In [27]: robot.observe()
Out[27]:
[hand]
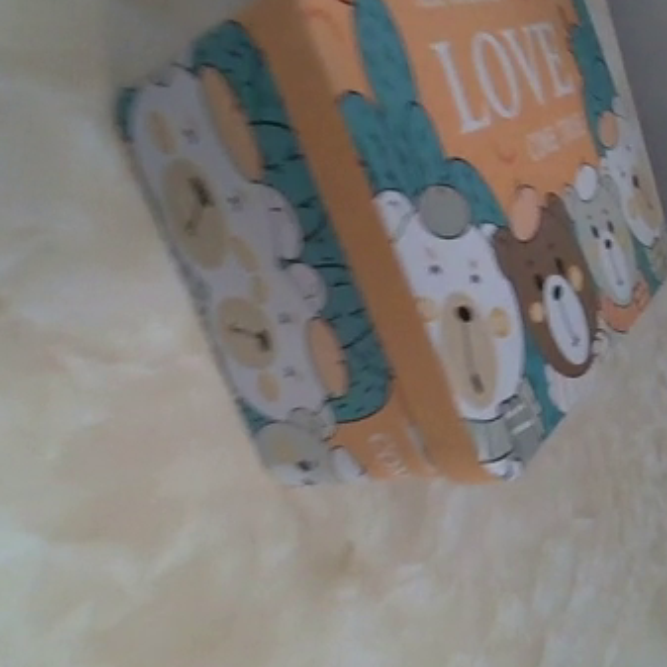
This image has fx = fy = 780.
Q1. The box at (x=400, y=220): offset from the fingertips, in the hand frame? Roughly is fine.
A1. Right: 10 millimetres, up: 10 millimetres, forward: 90 millimetres.

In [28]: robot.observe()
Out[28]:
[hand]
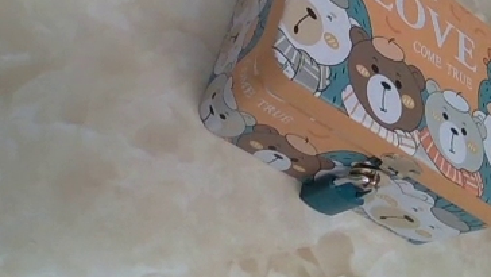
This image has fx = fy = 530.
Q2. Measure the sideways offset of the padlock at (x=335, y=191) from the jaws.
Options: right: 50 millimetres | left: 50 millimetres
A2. right: 50 millimetres

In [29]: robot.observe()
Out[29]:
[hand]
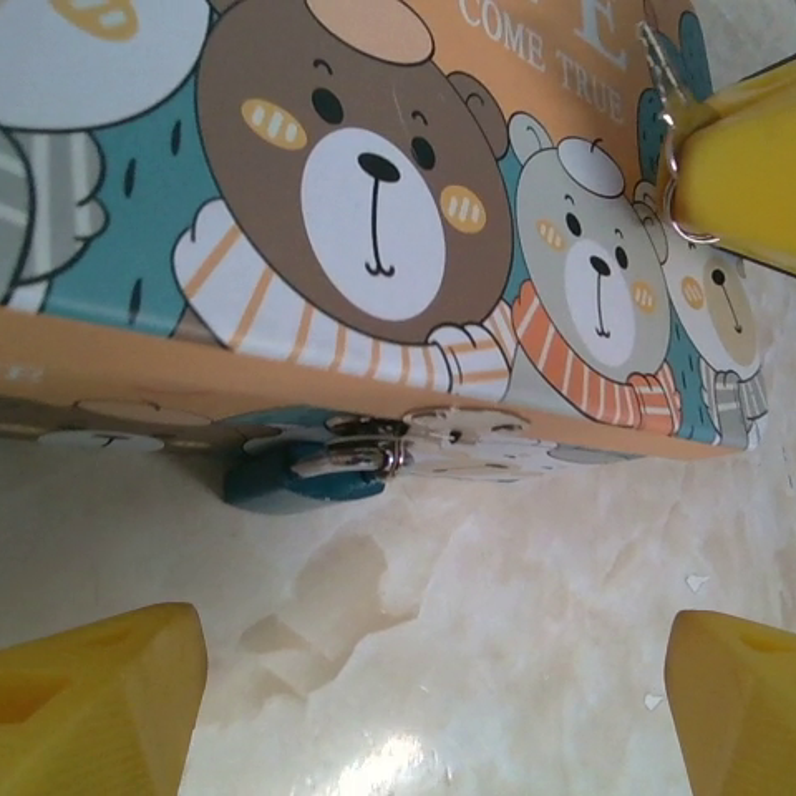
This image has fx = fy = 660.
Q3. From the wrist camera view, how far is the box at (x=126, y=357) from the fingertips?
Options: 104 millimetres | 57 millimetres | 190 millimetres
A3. 57 millimetres

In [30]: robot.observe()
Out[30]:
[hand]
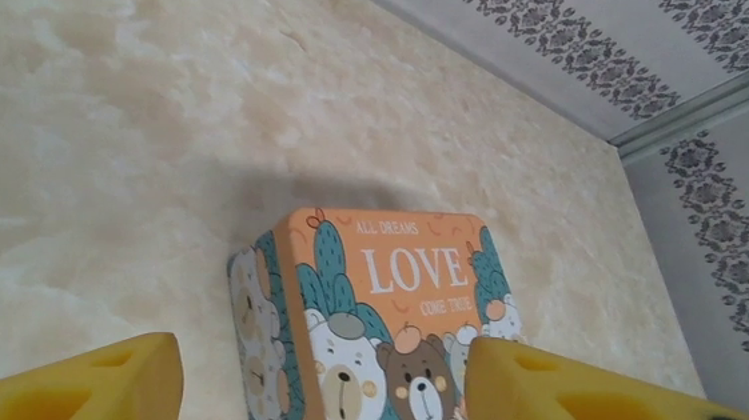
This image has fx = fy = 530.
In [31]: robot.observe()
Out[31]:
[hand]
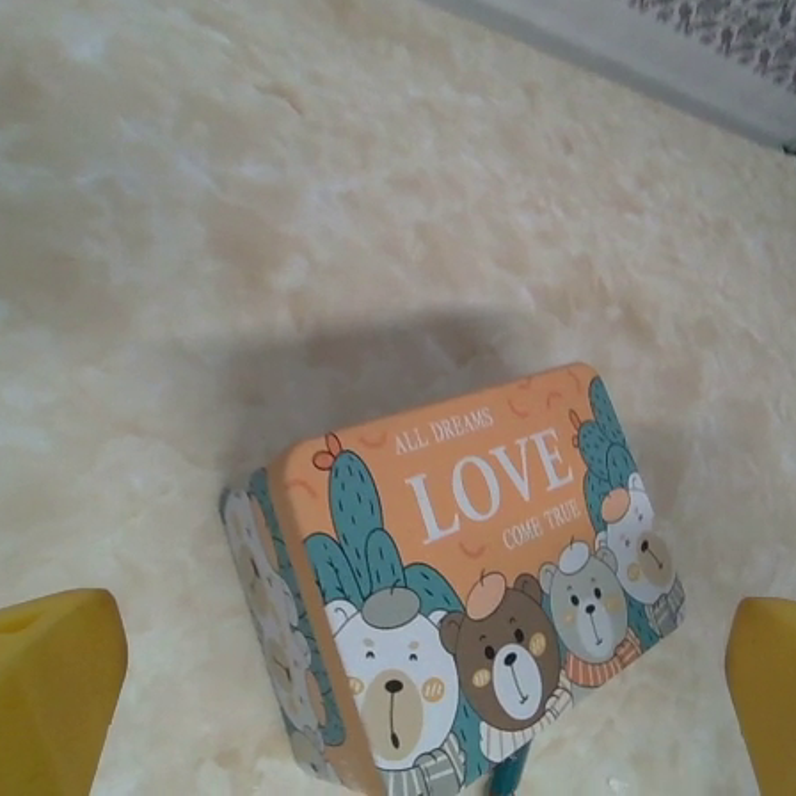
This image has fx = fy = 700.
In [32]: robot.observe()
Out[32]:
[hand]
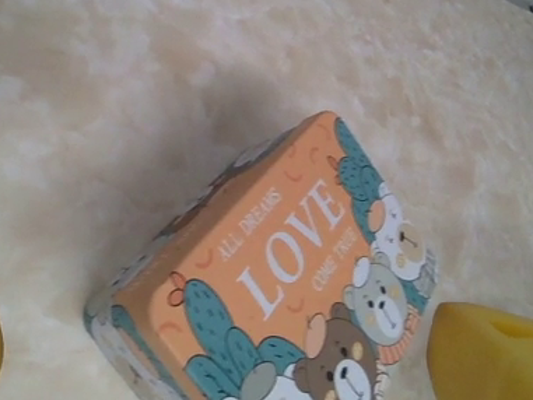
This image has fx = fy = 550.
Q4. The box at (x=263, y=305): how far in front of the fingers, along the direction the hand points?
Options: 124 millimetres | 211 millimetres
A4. 124 millimetres

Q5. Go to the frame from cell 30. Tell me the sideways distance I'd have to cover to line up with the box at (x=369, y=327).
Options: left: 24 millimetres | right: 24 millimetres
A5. right: 24 millimetres

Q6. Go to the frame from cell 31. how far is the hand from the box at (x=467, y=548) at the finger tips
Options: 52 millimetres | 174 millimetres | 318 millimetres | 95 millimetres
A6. 174 millimetres

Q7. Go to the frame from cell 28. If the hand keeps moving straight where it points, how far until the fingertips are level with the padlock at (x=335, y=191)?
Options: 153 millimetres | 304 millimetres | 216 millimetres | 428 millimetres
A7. 153 millimetres

